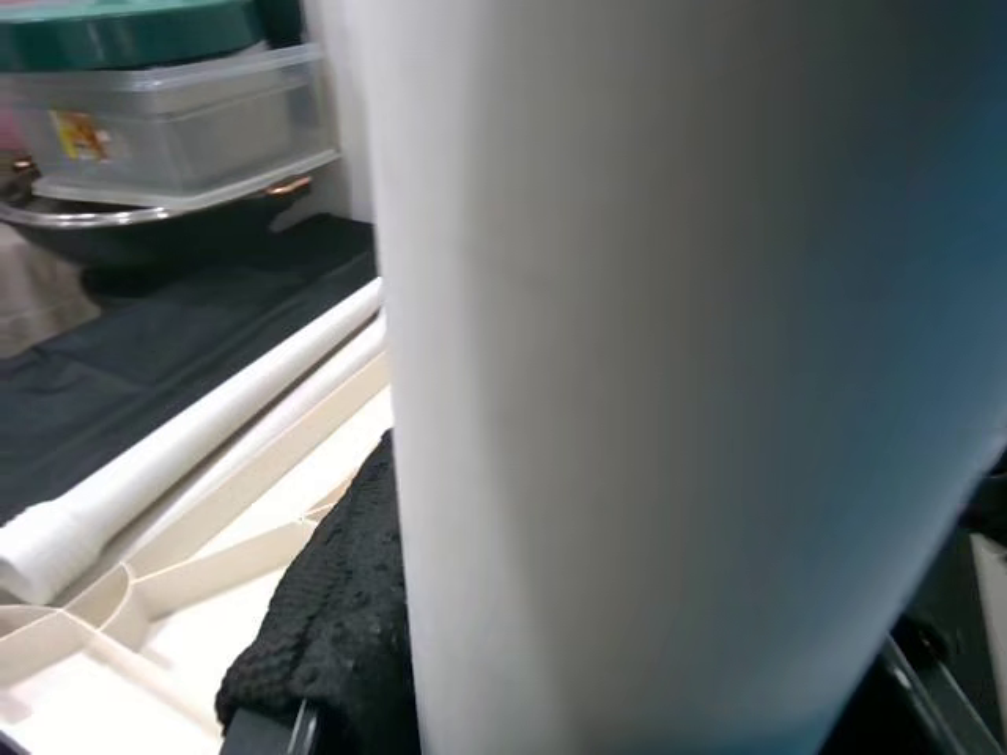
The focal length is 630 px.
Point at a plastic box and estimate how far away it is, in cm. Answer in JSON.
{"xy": [154, 134], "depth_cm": 64.0}
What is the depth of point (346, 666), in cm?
6.2
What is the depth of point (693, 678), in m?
0.06
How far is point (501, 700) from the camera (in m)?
0.06
